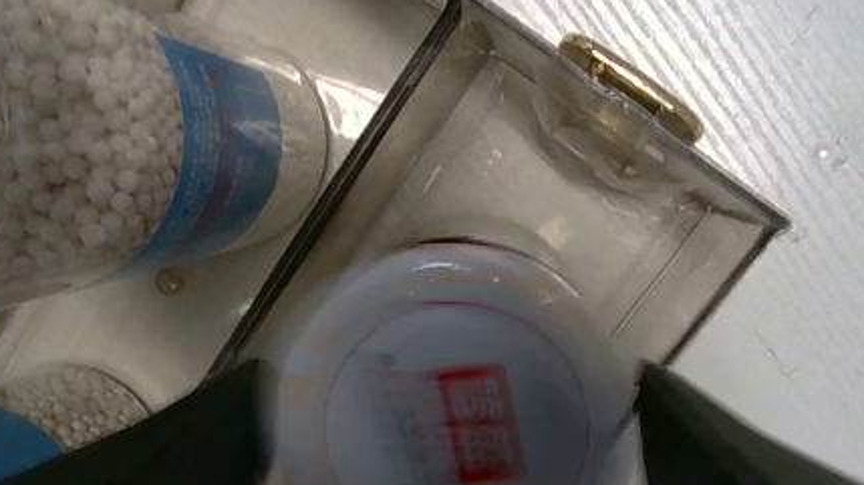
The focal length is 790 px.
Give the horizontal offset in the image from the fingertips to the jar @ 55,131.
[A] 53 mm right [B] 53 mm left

[B] 53 mm left

